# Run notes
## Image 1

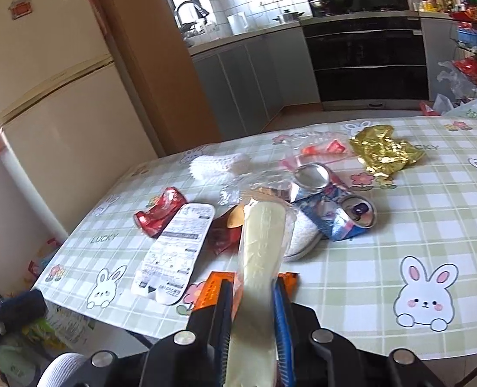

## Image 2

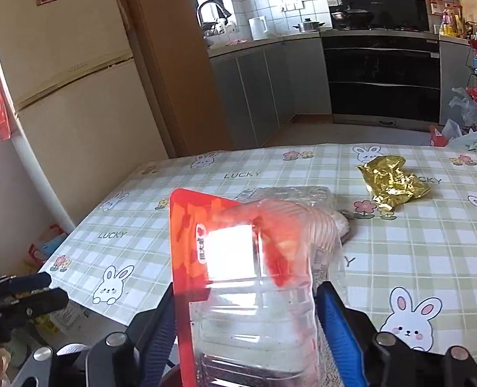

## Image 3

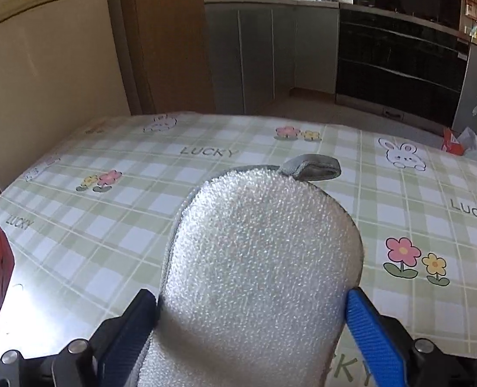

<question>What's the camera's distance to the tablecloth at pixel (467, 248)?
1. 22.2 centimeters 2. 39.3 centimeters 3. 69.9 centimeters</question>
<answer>1.</answer>
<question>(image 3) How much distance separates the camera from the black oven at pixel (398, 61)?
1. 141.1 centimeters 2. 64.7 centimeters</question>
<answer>1.</answer>
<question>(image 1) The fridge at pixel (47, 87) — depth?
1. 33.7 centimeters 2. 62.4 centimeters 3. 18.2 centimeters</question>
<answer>2.</answer>
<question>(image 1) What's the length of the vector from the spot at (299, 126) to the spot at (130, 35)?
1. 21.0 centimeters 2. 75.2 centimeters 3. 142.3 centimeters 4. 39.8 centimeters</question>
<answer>3.</answer>
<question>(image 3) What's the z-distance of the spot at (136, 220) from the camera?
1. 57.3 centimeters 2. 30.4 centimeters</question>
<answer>2.</answer>
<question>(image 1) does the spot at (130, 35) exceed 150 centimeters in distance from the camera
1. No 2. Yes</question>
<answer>1.</answer>
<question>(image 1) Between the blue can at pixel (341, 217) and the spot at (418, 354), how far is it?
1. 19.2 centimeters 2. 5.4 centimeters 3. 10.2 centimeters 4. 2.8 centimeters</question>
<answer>1.</answer>
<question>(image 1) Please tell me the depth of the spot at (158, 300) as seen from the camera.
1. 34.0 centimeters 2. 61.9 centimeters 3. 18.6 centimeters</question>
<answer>1.</answer>
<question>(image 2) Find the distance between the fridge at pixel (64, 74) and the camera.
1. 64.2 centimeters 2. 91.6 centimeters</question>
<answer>1.</answer>
